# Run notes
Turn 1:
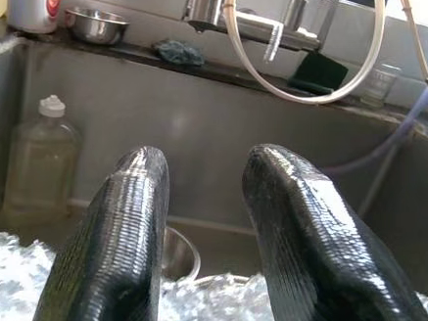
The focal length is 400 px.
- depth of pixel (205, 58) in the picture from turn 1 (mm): 529
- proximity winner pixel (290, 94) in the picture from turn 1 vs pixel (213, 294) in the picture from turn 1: pixel (213, 294) in the picture from turn 1
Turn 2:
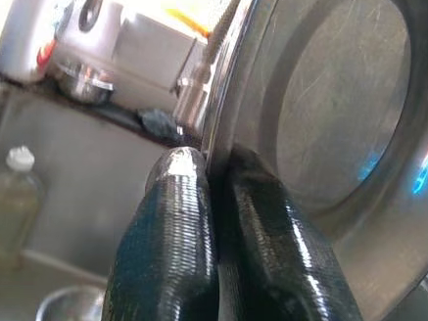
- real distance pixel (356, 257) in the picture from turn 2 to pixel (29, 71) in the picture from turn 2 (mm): 407
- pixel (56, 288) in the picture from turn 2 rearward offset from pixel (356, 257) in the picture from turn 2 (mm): 305
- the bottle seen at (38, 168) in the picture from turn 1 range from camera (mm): 462
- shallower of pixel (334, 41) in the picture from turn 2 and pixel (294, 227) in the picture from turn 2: pixel (294, 227) in the picture from turn 2
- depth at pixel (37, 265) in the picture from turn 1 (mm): 117
